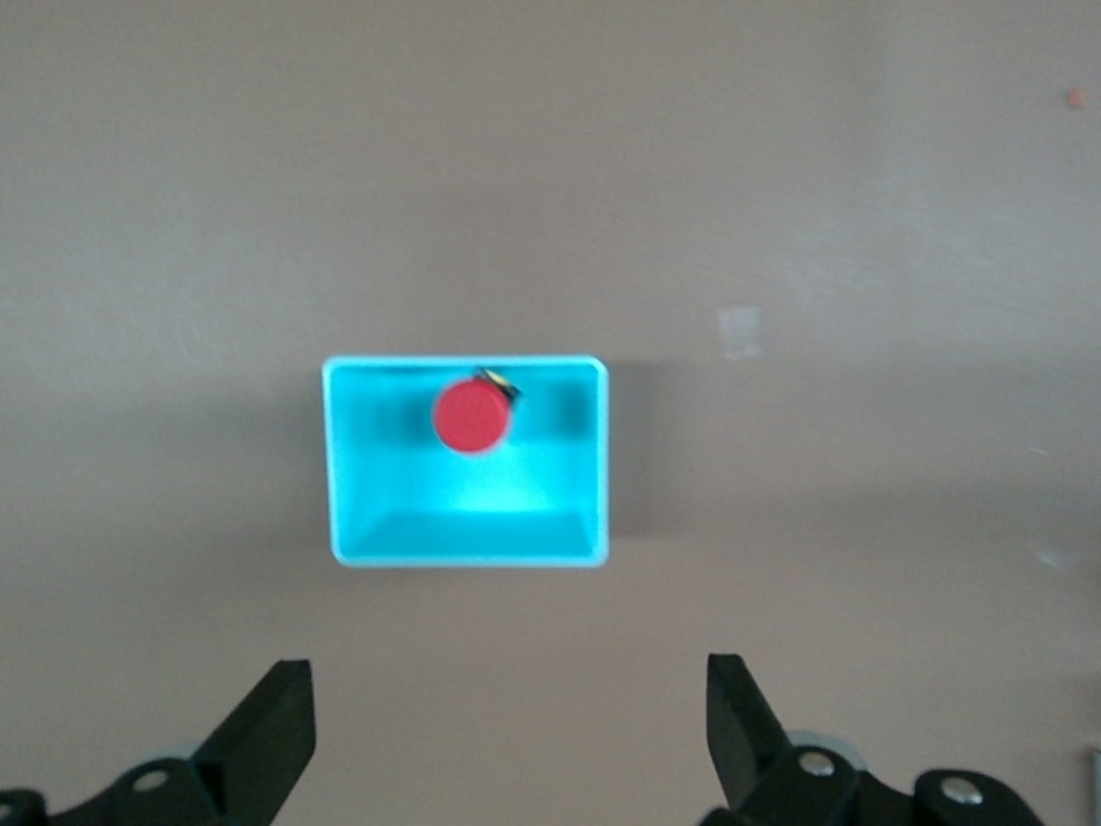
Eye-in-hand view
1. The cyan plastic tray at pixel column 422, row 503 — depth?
16.3 in
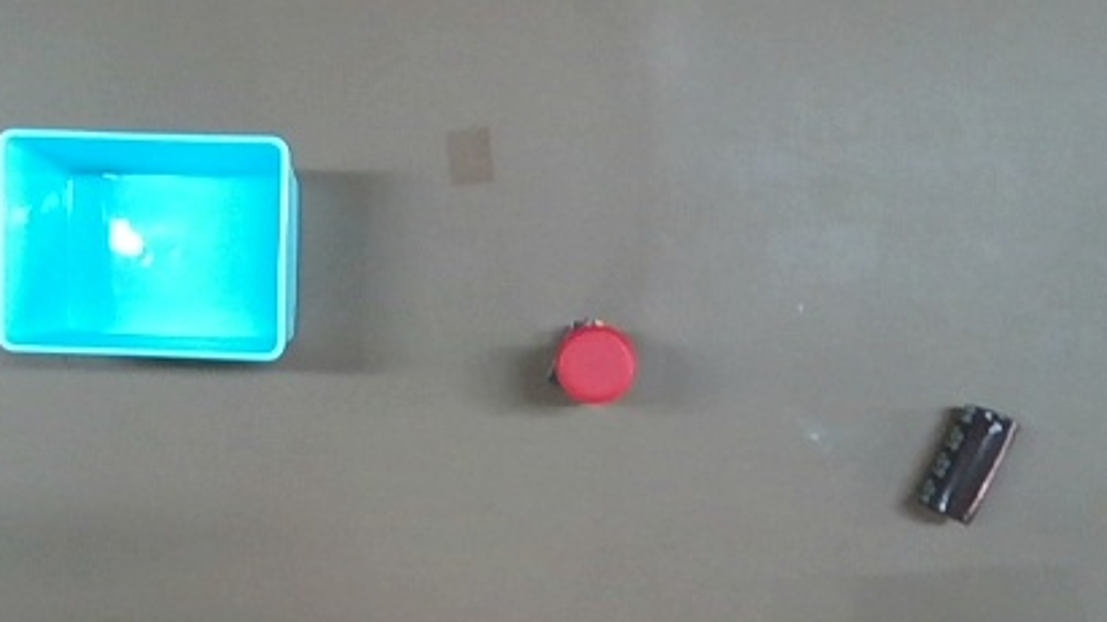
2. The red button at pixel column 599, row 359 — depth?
19.8 in
